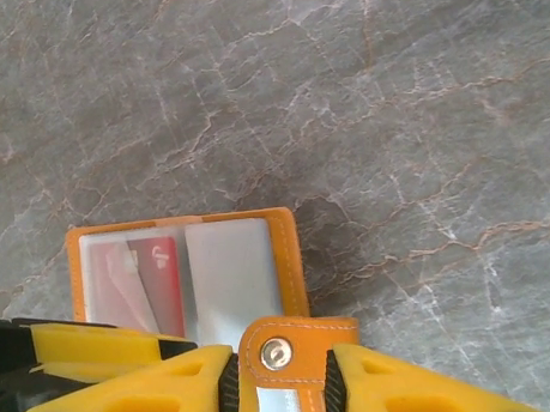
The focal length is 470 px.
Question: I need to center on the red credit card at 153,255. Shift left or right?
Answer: left

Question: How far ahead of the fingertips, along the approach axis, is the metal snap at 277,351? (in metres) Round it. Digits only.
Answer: 0.04

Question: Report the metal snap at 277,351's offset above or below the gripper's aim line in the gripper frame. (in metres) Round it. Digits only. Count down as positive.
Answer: 0.04

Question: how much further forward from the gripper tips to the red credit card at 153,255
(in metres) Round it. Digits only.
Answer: 0.12

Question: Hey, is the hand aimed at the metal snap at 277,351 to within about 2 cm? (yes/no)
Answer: no

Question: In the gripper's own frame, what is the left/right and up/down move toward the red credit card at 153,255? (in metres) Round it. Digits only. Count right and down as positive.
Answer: -0.06, 0.05

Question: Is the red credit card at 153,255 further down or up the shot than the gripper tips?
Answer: up

